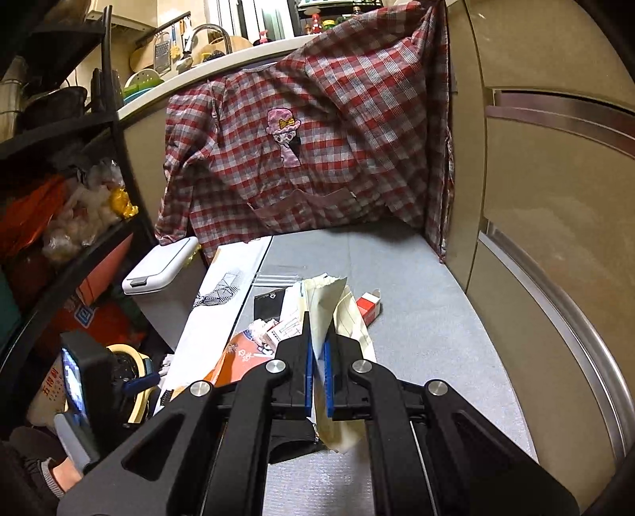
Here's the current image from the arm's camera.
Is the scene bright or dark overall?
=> Fairly bright, with darker shelves at left
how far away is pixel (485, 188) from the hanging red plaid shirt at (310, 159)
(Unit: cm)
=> Roughly 36.7cm in a straight line.
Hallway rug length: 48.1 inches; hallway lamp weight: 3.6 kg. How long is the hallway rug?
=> The hallway rug is 48.1 inches long.
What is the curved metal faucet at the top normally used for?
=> Dispensing water
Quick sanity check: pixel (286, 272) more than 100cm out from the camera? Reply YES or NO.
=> NO
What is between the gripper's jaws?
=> A crumpled, pale yellowish sheet or wrapper
